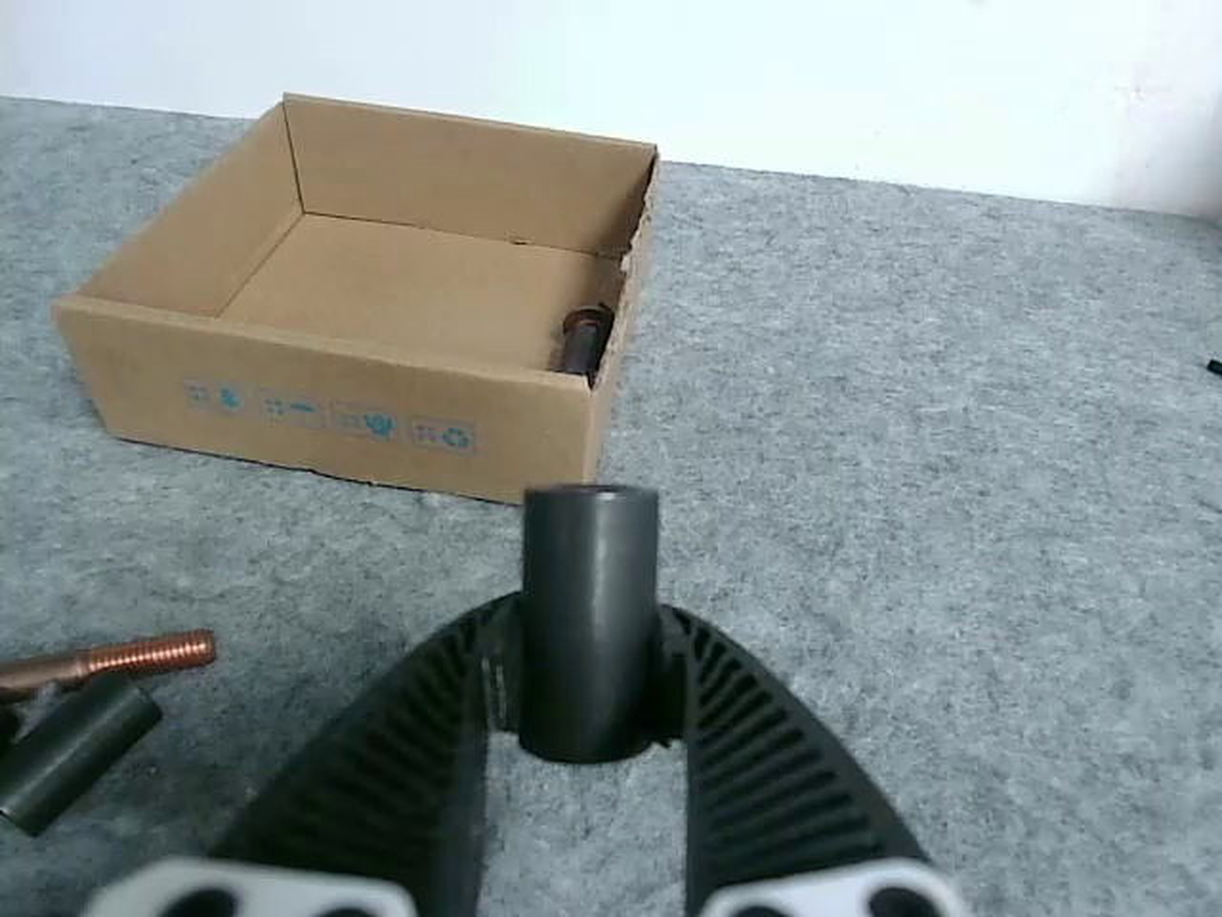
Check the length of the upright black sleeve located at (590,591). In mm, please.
Around 37 millimeters
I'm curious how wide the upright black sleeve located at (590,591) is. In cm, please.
Around 2.0 centimeters
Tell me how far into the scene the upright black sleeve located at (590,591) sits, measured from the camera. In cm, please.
Around 11.7 centimeters
